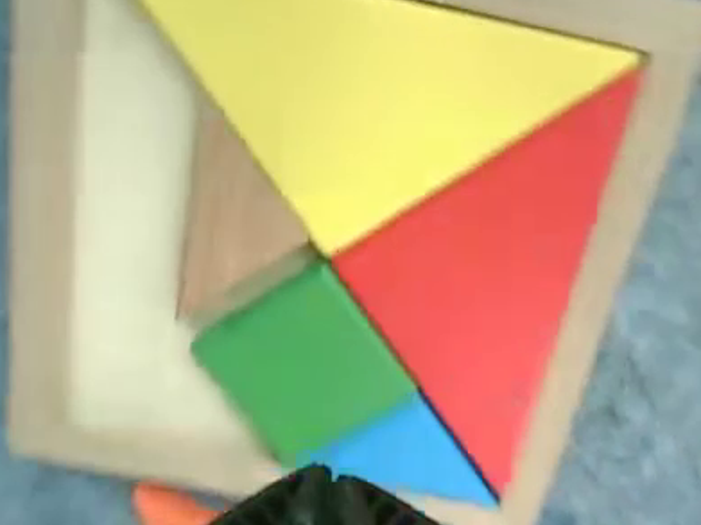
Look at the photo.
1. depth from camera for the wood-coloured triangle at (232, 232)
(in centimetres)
Its depth is about 16.0 cm.
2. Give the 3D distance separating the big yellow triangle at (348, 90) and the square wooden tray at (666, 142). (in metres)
Looks like 0.059 m.
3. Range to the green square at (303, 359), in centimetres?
Maybe 16.8 cm.
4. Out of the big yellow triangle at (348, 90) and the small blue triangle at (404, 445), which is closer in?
That's the big yellow triangle.
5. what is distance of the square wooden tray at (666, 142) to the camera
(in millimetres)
Maybe 149 mm.
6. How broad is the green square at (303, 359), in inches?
Something like 1.4 in.
